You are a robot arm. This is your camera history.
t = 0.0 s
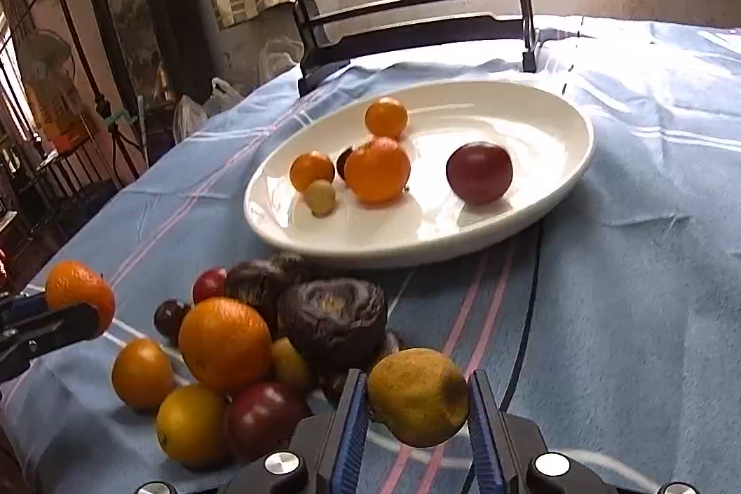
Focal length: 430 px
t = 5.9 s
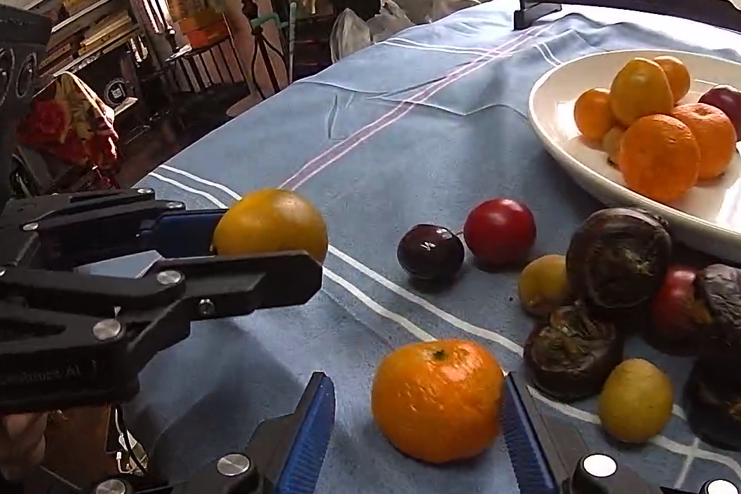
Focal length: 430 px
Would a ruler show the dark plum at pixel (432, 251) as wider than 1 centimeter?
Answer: yes
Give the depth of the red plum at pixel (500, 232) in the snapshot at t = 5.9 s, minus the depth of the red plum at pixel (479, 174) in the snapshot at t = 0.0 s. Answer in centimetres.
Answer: -6.6 centimeters
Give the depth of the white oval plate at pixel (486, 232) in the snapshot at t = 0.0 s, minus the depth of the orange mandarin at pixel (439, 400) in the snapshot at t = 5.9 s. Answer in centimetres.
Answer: 9.0 centimeters
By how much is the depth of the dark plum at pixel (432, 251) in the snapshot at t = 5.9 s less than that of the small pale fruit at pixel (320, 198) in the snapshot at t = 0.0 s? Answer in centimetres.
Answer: 11.1 centimeters
